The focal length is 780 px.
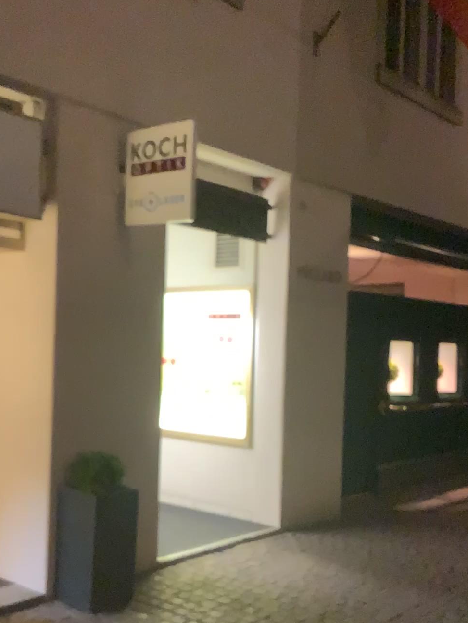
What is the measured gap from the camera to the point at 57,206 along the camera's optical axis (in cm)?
481

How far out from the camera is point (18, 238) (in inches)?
191

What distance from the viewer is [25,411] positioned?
488cm

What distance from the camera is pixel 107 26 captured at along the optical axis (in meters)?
5.02

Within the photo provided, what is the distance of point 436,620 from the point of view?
14.8ft

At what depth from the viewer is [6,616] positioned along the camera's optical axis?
14.1 ft

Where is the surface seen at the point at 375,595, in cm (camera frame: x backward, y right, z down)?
(-489, 90, 181)

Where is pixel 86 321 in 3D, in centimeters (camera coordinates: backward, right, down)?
(-490, -93, 6)

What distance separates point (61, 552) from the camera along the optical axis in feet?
15.4

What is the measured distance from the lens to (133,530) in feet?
16.0

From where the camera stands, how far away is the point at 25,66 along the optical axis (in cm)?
460
